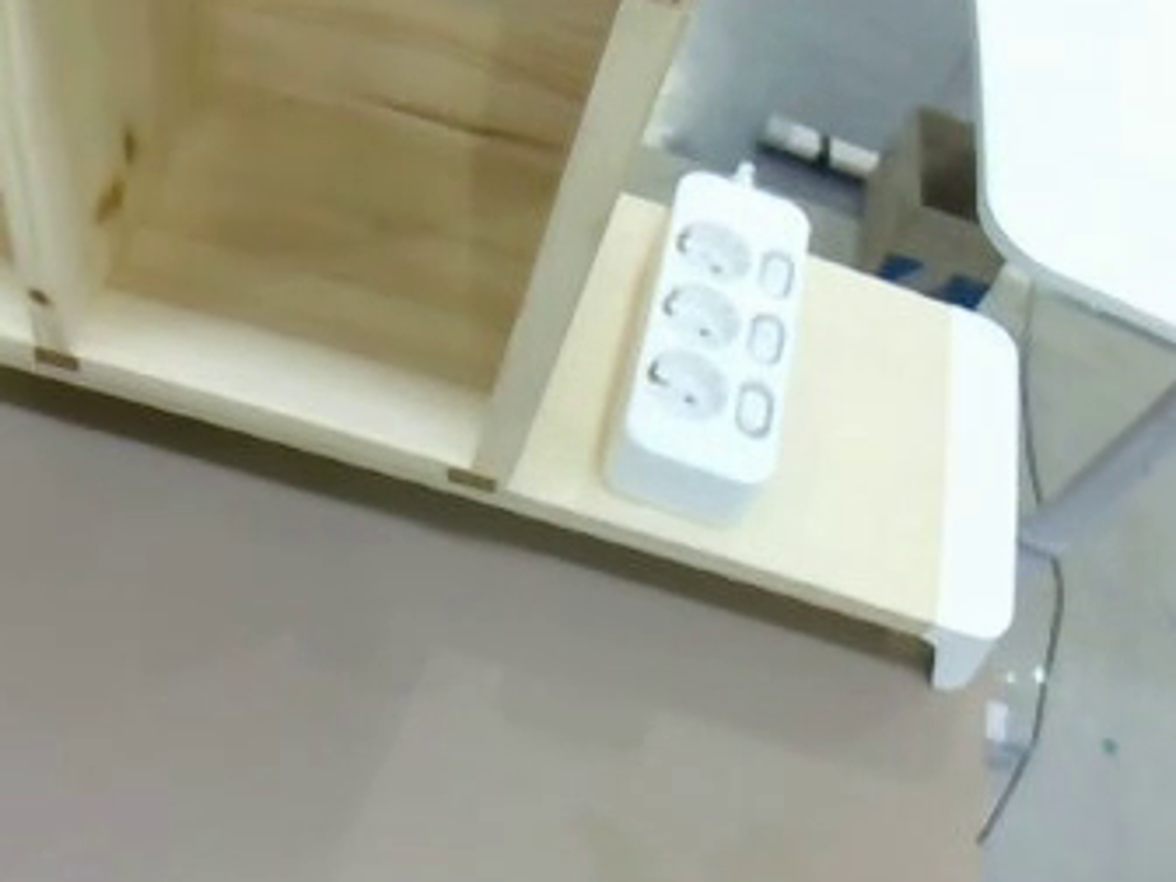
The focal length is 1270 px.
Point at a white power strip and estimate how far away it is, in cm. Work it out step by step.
Position in the image: (701, 407)
Opposite edges: (646, 322), (792, 359)
Size in the image = sqrt((792 - 646)^2 + (359 - 322)^2) = 151 px
True size: about 6.9 cm
Distance from the camera = focal length * true size / size in the image = 1270 * 6.9 / 151 = 58.0 cm
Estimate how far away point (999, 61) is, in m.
0.86
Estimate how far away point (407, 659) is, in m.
0.56
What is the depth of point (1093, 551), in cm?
180.7
